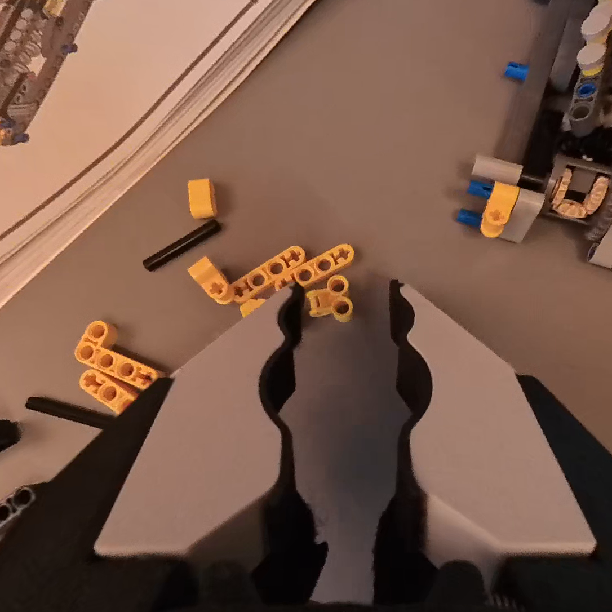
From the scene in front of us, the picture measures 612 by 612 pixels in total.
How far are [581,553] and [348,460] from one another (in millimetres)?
98

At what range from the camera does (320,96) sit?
18.8cm

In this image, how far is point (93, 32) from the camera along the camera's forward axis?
0.667ft

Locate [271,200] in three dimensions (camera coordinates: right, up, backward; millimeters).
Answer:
(-11, 40, -180)

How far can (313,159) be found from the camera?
0.182m

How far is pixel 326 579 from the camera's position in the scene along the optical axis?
142mm

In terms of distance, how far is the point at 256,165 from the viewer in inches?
7.28

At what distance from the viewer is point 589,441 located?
0.073 meters

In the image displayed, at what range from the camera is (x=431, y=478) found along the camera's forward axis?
7.0 cm

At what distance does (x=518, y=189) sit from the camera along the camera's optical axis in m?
0.140

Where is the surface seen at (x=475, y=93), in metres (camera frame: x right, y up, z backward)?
(0.069, 0.084, -0.178)

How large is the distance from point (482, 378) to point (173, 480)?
0.061 m

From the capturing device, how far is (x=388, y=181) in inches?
6.87

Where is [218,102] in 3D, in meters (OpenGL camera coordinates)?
(-0.033, 0.082, -0.194)
